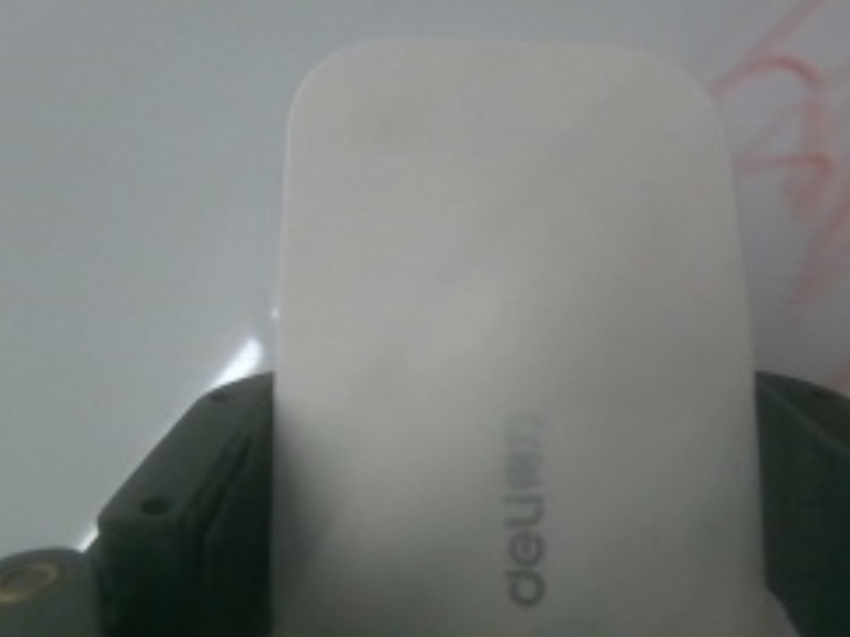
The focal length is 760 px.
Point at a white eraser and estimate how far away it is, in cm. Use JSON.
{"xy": [515, 558], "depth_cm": 8.7}
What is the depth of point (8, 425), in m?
0.117
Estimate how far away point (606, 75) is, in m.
0.101
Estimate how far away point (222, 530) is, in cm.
7.3
